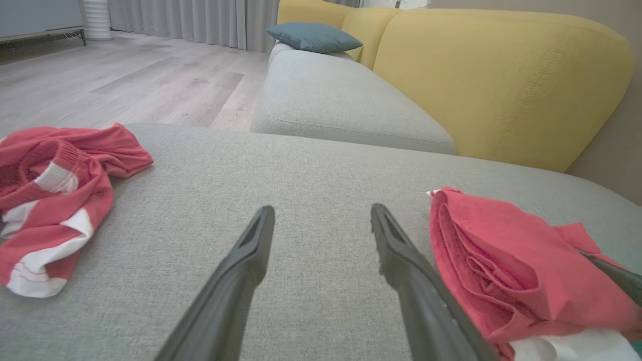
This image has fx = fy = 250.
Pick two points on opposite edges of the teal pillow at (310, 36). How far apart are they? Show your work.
Actual span ≈ 66.3 cm
Opposite edges: (267, 29), (362, 45)
Apparent span = √((362 − 267)² + (45 − 29)²) = 96 px
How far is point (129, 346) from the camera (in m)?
0.14
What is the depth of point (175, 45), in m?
2.71
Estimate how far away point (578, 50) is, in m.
0.49
